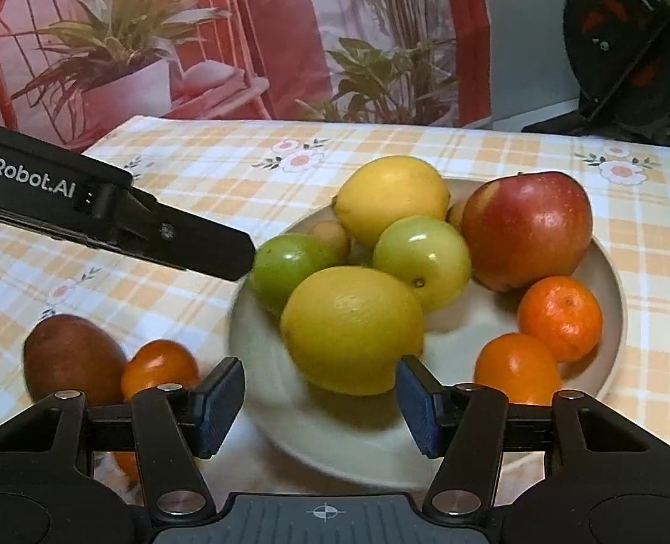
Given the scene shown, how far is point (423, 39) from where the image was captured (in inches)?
31.49

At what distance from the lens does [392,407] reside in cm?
20.1

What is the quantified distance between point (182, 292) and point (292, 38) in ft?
1.86

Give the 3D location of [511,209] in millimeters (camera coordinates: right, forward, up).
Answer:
(80, 200, 28)

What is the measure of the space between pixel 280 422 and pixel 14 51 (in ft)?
2.11

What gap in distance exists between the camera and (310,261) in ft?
0.75

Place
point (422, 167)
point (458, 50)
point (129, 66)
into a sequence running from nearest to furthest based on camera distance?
point (422, 167), point (129, 66), point (458, 50)

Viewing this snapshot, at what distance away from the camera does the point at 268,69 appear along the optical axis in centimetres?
71.4

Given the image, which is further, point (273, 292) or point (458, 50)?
point (458, 50)

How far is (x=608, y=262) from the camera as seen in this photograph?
0.660 feet

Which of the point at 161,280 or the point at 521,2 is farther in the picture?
the point at 521,2

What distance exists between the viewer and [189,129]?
1.708ft

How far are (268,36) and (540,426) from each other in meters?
0.74

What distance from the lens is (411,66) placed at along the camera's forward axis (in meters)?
0.82

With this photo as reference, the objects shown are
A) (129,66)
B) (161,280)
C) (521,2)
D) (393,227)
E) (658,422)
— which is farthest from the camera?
(521,2)

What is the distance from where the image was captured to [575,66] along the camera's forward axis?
1.16 metres

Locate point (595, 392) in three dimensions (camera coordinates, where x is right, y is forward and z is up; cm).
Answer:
(10.1, 15.7, -4.7)

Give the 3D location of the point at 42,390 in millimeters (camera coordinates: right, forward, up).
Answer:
(-143, 193, -60)

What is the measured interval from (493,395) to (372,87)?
810 millimetres

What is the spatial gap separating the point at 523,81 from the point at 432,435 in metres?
1.46

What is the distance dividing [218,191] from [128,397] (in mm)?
221

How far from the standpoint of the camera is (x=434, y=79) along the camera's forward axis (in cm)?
85.8

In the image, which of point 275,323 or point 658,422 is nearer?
point 658,422
